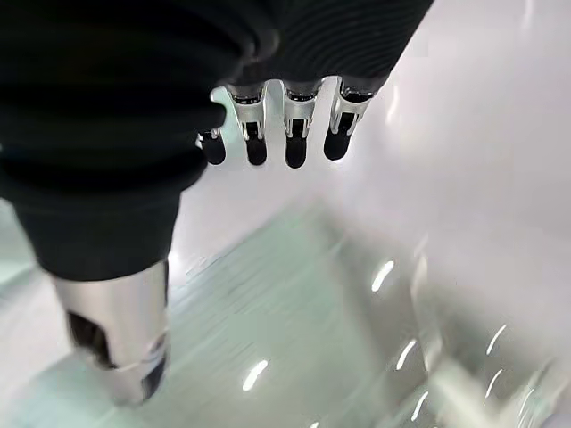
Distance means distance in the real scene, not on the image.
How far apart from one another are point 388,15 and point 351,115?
0.279 ft

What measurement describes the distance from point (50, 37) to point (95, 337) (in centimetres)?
6.5

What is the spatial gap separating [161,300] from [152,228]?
2.9cm

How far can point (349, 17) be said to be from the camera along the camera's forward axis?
0.07 metres

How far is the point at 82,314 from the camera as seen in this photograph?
67 mm

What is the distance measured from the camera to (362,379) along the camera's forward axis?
1.121ft

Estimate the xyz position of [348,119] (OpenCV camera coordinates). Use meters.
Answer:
(0.043, -0.061, 0.158)

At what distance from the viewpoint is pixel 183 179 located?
6.1 centimetres

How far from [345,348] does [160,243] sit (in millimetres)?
335

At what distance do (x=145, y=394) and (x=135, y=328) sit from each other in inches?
1.88

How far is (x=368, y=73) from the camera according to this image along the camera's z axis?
0.09 m

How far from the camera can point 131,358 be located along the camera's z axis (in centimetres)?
8.2

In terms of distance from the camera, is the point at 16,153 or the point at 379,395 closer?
the point at 16,153

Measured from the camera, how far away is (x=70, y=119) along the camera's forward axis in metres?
0.04

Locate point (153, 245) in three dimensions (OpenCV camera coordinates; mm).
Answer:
(-28, 4, 65)

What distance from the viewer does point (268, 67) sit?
80 millimetres

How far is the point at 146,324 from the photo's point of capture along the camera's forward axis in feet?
0.26

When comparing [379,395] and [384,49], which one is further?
[379,395]

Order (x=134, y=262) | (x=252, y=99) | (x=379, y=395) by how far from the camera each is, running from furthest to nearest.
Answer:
(x=379, y=395) → (x=252, y=99) → (x=134, y=262)

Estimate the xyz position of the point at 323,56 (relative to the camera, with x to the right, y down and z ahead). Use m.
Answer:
(0.014, -0.047, 0.078)

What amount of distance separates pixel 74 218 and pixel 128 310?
3.0cm

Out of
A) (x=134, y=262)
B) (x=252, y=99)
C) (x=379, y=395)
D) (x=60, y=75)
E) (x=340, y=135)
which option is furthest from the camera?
(x=379, y=395)

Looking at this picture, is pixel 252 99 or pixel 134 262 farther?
pixel 252 99
